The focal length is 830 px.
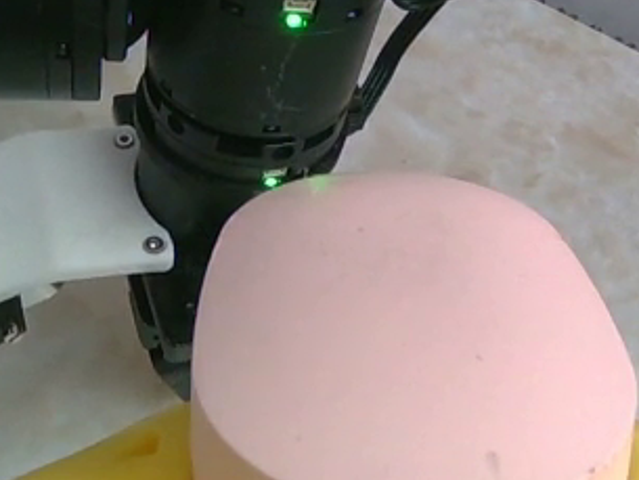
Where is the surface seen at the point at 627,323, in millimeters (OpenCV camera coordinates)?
(164, 45, 430)

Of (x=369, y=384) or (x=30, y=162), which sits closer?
(x=369, y=384)

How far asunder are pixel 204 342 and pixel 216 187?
6.10 inches

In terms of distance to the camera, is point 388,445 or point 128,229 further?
point 128,229

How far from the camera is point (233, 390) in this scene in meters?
0.069

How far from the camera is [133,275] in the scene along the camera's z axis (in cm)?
26.8

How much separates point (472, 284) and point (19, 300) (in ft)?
0.652

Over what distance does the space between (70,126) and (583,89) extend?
14.35 inches

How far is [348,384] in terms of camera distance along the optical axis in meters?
0.069

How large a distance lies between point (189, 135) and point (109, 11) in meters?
0.044

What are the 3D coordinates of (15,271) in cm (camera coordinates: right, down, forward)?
(-8.4, 0.8, 23.8)

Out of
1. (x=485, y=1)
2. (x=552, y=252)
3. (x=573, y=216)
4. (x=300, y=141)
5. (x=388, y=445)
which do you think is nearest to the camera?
(x=388, y=445)

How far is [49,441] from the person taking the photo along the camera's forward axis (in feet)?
1.014

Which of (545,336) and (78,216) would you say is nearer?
(545,336)

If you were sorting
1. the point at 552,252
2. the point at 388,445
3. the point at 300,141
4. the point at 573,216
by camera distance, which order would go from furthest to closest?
the point at 573,216, the point at 300,141, the point at 552,252, the point at 388,445

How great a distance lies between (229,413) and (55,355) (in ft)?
0.929

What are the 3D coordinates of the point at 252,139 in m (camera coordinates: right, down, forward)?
(-0.017, -0.026, 0.214)

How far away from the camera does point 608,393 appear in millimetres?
71

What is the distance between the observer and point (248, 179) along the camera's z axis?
0.224 metres

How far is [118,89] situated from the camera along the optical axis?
0.448 m

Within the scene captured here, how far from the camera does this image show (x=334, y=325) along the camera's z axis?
2.90 inches

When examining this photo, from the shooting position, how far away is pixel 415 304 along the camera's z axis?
0.076 metres

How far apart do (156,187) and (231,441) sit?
18.1 cm
